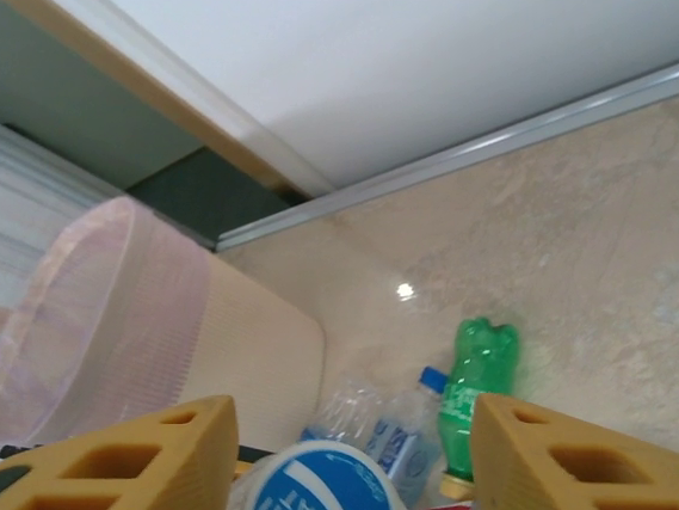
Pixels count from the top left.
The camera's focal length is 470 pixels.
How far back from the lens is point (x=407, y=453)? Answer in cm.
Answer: 43
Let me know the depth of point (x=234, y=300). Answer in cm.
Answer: 52
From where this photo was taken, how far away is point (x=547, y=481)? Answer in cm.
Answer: 6
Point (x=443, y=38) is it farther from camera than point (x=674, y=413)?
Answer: yes
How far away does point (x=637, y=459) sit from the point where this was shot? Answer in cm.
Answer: 7
